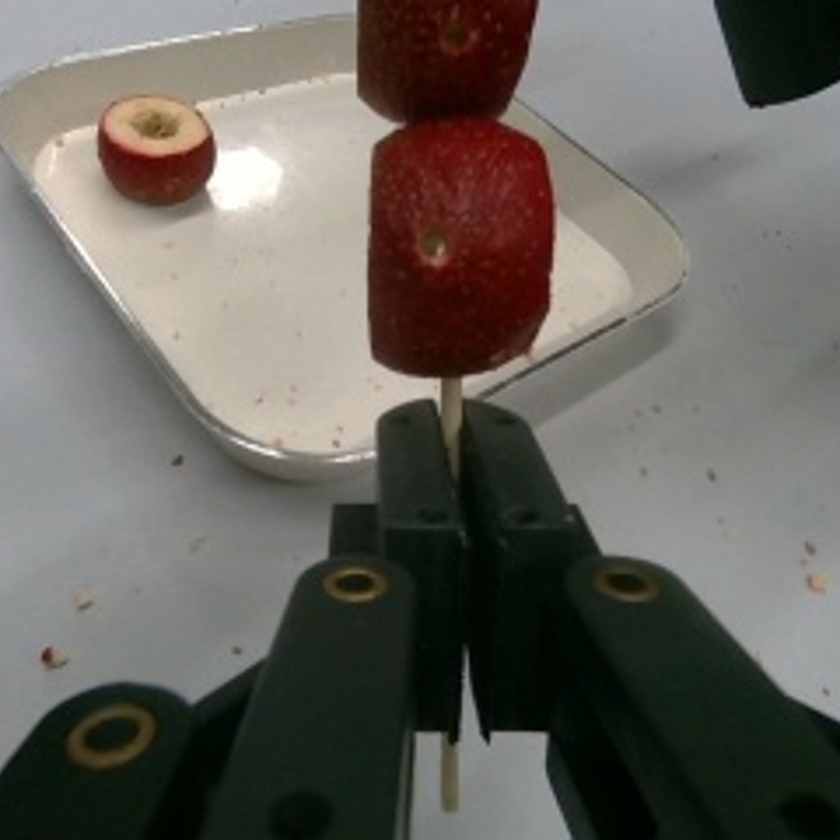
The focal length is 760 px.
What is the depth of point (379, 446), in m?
0.093
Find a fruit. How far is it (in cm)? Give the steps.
Location: (463, 218)
Edge pixels: (462, 120), (462, 372)
Apparent span = 372 - 120 = 252 px
True span: about 2.7 cm
Distance = focal length * true span / apparent span = 760 * 2.7 / 252 = 8.1 cm
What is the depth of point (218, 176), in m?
0.214
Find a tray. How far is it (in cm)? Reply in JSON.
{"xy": [225, 271], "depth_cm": 19.1}
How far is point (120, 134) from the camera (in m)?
0.188
